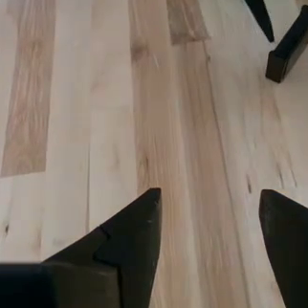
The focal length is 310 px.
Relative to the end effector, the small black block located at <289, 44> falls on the right.
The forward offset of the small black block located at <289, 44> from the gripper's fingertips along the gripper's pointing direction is 0.176 meters.
